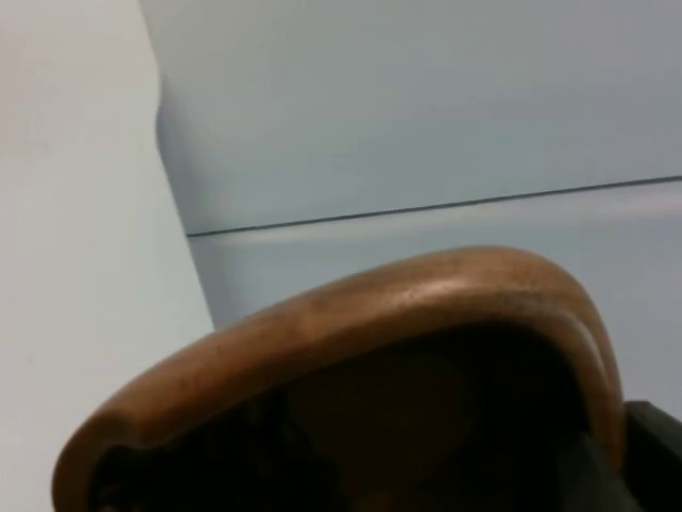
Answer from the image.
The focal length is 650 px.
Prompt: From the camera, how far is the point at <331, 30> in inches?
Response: About 18.4 inches.

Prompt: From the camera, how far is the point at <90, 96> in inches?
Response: About 18.4 inches.

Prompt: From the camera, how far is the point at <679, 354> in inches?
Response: About 18.9 inches.

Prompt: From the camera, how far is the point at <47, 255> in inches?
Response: About 16.7 inches.

